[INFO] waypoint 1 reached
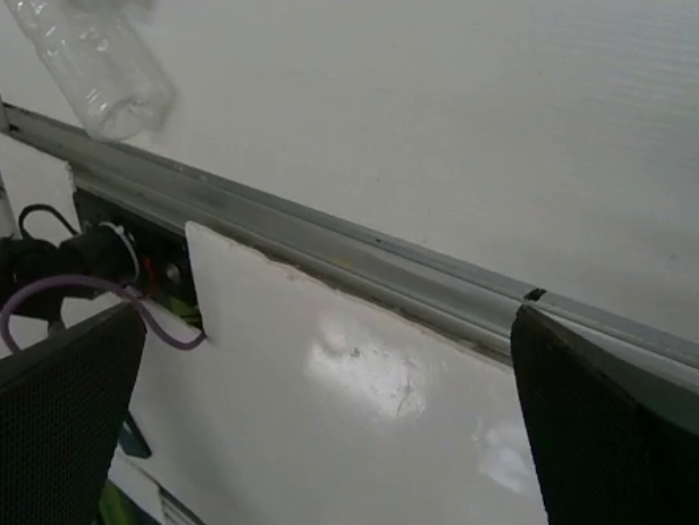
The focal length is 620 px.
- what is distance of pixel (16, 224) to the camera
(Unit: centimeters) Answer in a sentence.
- It's roughly 83.8 centimeters from the lens.
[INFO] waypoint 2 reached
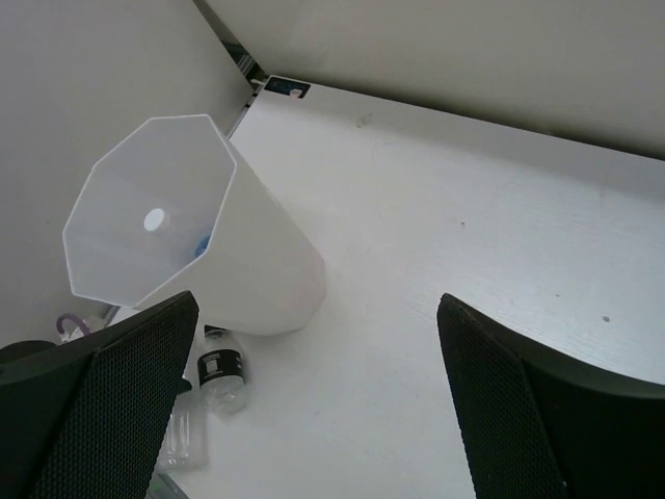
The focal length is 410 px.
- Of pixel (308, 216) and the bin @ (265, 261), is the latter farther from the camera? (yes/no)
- no
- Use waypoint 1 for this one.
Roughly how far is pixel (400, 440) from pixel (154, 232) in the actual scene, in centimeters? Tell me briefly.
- approx 29.8 centimeters
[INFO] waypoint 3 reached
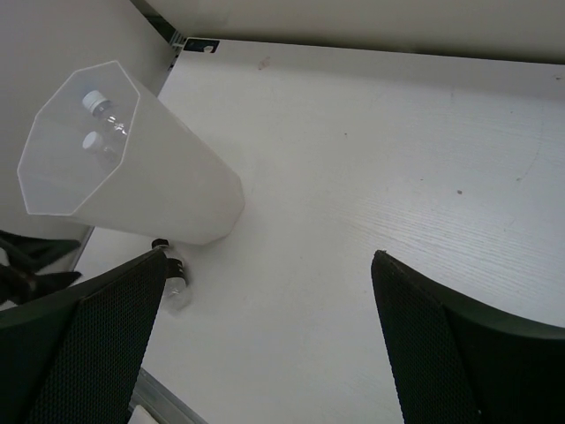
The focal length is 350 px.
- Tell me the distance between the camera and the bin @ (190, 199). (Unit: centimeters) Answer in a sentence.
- I'd say 50.5 centimeters.
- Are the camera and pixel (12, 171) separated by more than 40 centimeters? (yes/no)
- yes
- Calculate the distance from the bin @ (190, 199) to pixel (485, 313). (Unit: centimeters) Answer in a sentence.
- It's about 46.4 centimeters.
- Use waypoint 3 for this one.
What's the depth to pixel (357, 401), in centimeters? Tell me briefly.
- Depth: 47.1 centimeters.
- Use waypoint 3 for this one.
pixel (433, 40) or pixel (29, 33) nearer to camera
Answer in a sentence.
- Pixel (433, 40) is the nearer one.
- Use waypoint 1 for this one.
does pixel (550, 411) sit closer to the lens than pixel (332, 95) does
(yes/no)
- yes
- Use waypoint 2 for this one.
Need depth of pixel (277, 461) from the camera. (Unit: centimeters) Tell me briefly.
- Close to 55.0 centimeters.
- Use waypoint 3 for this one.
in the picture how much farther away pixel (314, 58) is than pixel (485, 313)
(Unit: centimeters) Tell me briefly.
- 58.7 centimeters farther.
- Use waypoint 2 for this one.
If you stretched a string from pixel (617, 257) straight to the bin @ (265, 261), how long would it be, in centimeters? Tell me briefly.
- Just about 41.7 centimeters.
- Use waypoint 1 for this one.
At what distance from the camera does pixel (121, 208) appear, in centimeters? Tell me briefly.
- Somewhere near 61.1 centimeters.
